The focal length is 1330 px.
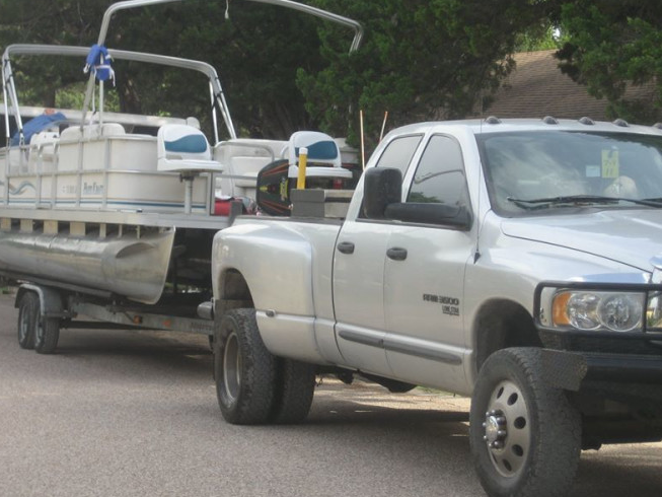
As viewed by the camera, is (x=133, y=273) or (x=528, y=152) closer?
(x=528, y=152)

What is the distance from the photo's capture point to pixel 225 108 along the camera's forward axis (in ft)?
55.2

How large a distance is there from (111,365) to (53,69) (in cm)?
1385

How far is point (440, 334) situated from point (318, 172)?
4786 mm

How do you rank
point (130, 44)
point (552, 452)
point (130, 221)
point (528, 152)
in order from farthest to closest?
point (130, 44), point (130, 221), point (528, 152), point (552, 452)

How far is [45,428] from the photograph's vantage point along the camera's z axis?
30.9ft

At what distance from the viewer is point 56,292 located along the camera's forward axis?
1466 cm

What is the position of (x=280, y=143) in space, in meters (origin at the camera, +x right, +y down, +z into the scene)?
(-0.57, -1.18, 15.02)

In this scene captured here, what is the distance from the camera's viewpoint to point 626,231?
6.54m

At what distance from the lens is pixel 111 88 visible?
95.4 ft

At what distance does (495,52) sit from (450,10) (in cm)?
150

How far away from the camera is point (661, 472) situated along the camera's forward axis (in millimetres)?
8265

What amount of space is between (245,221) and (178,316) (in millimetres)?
2873

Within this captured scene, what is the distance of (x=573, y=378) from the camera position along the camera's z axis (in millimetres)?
6031

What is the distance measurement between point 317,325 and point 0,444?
2.21 meters

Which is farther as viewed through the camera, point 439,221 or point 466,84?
point 466,84

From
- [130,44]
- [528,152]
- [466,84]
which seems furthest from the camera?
[130,44]

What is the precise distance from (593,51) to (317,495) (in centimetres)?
841

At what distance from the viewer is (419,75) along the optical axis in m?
18.4

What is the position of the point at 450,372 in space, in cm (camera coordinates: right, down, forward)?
(66, 69, 736)

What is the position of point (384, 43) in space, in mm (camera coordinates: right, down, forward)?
(741, -2829, 18395)

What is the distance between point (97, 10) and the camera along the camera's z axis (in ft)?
82.2

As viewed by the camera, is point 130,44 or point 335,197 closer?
point 335,197
